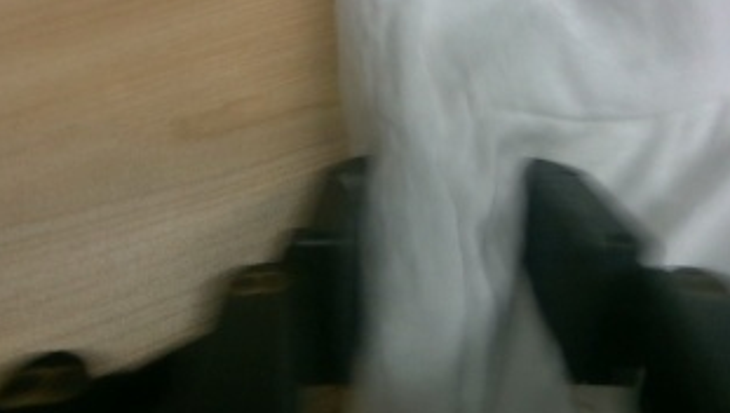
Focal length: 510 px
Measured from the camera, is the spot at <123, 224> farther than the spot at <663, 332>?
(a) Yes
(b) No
(a)
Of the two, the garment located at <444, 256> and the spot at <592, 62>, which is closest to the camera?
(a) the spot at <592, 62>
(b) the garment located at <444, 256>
(b)
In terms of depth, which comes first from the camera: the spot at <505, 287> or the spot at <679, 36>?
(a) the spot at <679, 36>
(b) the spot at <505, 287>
(b)
